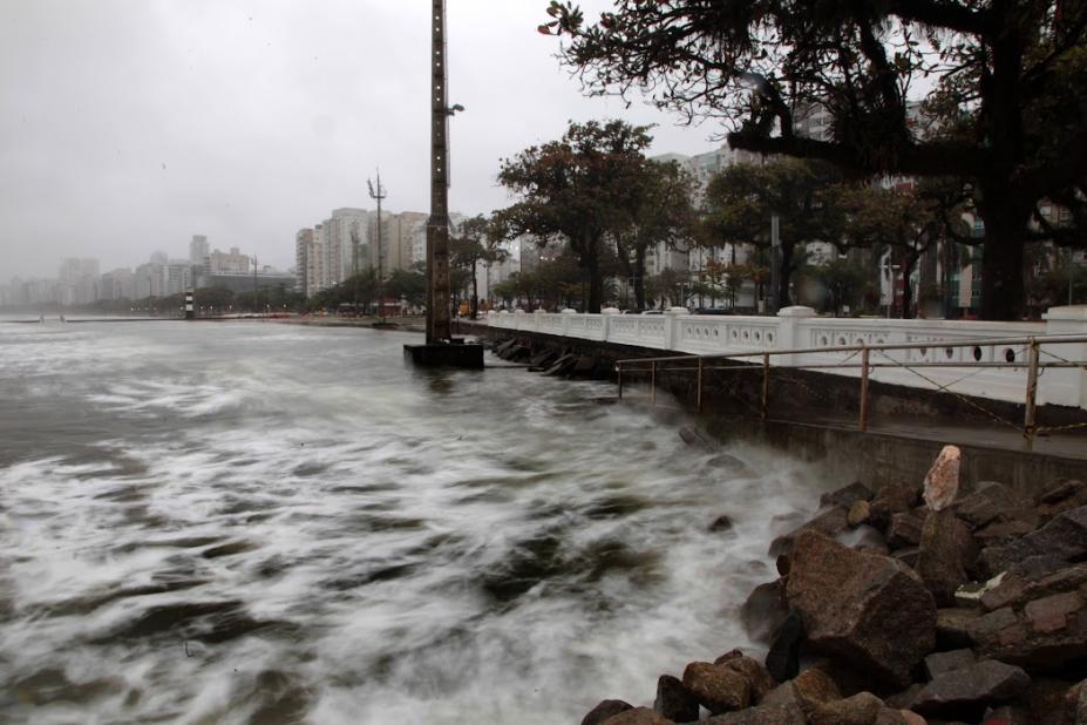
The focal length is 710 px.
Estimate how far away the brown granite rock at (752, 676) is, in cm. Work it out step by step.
Opposite edges: (720, 656), (762, 700)
Physical size ≈ 31.9 cm
Size in the image = √((762 − 720)² + (700 − 656)²) = 61 px
Depth = focal length × physical size / size in the image = 710 × 31.9 / 61 = 371.3 cm
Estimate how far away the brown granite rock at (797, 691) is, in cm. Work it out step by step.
Opposite edges: (762, 702), (826, 673)
Physical size ≈ 34.4 cm
Size in the image = √((826 − 762)² + (702 − 673)²) = 70 px
Depth = focal length × physical size / size in the image = 710 × 34.4 / 70 = 348.9 cm
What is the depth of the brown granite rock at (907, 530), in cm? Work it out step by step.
Opposite edges: (885, 533), (921, 533)
Physical size ≈ 27.2 cm
Size in the image = 921 − 885 = 36 px
Depth = focal length × physical size / size in the image = 710 × 27.2 / 36 = 536.4 cm
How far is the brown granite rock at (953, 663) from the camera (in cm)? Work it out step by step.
Opposite edges: (925, 669), (973, 652)
Physical size ≈ 25.8 cm
Size in the image = √((973 − 925)² + (669 − 652)²) = 51 px
Depth = focal length × physical size / size in the image = 710 × 25.8 / 51 = 359.2 cm
